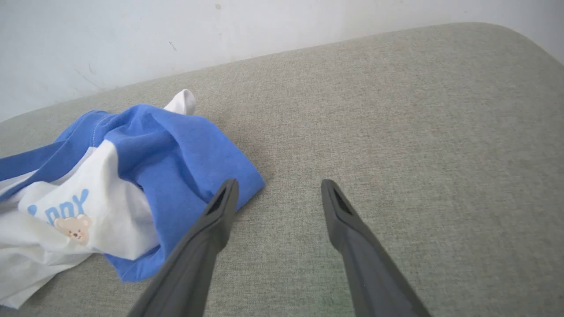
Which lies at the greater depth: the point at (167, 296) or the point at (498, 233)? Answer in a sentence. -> Between the point at (498, 233) and the point at (167, 296), the one that lies farther from the camera is the point at (498, 233).
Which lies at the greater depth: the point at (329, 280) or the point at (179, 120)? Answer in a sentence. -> Between the point at (179, 120) and the point at (329, 280), the one that lies farther from the camera is the point at (179, 120).
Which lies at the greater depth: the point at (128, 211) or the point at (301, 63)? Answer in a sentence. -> Between the point at (301, 63) and the point at (128, 211), the one that lies farther from the camera is the point at (301, 63).
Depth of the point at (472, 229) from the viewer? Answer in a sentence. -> The distance between the camera and the point at (472, 229) comes out to 5.4 inches.
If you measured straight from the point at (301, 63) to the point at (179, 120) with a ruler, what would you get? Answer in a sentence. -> Taking depth into account, the point at (301, 63) and the point at (179, 120) are 7.7 inches apart.
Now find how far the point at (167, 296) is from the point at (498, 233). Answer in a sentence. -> The segment joining the point at (498, 233) and the point at (167, 296) has a length of 7.4 inches.
